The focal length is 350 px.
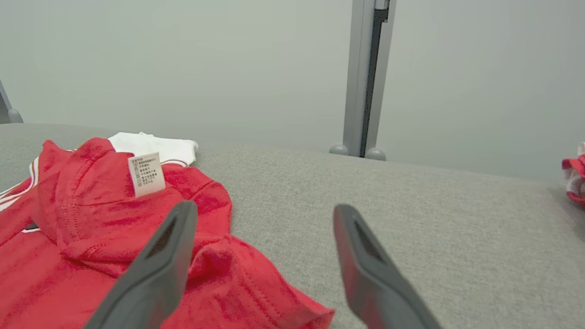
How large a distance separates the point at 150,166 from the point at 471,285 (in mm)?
234

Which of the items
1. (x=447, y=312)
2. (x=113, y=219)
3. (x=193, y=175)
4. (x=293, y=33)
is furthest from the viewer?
(x=293, y=33)

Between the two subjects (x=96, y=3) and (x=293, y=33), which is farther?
(x=96, y=3)

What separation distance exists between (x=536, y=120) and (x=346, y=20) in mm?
342

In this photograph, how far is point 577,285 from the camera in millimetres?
225

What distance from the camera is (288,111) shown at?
0.696 meters

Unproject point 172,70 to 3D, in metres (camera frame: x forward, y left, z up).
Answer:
(0.735, 0.254, 0.198)

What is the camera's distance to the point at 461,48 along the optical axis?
0.565 metres

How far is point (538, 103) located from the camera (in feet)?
1.854

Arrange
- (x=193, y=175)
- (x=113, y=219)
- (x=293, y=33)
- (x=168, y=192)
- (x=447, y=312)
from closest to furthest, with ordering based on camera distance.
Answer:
(x=447, y=312) < (x=113, y=219) < (x=168, y=192) < (x=193, y=175) < (x=293, y=33)

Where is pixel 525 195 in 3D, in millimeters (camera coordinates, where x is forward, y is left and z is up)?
(330, -213, -29)

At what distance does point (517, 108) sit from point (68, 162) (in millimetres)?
622

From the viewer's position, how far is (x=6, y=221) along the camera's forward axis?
9.95 inches

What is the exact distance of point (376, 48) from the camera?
61.5 centimetres

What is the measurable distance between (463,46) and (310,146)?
0.308 metres

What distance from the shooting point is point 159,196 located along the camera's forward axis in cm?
25.6

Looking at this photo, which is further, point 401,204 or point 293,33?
point 293,33

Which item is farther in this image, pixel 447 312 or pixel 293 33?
pixel 293 33

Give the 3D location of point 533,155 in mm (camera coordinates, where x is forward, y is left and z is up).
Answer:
(600, -398, 15)

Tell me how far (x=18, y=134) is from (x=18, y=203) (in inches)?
11.85

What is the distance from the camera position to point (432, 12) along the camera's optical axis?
21.87 inches

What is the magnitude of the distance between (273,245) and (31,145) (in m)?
0.389

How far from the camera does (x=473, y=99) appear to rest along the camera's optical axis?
23.29 inches
